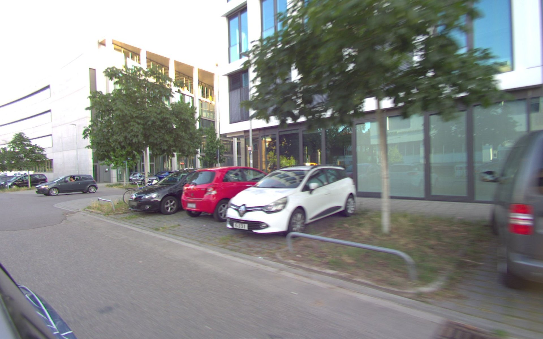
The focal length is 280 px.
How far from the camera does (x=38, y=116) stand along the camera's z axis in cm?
4320

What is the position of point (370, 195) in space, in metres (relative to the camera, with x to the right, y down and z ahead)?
(4.08, 1.01, 11.12)

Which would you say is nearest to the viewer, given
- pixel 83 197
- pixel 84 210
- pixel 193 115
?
pixel 84 210

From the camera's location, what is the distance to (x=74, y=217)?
10.4 meters

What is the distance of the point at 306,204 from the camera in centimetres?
607

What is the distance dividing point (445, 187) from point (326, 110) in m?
6.71

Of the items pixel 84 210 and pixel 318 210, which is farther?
pixel 84 210

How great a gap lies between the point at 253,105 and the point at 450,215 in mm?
5522

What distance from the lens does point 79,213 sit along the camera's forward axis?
11.2 m

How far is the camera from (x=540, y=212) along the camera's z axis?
2.72 meters

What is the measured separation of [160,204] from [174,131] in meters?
3.90

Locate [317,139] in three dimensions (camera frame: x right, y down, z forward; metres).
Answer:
(3.59, -1.99, 20.30)

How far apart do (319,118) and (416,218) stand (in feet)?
10.7

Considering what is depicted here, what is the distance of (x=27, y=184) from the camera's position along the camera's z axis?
3086 cm

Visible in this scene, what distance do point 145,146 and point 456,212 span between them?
11087mm

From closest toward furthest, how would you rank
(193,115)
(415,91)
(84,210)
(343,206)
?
(415,91) → (343,206) → (84,210) → (193,115)

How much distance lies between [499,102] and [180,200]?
7.77 metres

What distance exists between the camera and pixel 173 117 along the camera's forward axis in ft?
39.2

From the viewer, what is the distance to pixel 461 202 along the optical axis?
8874mm

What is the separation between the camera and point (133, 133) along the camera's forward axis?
407 inches

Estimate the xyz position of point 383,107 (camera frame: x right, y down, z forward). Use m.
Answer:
(2.16, -1.11, 5.26)

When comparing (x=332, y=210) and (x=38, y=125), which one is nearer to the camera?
(x=332, y=210)

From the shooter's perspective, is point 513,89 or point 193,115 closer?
point 513,89
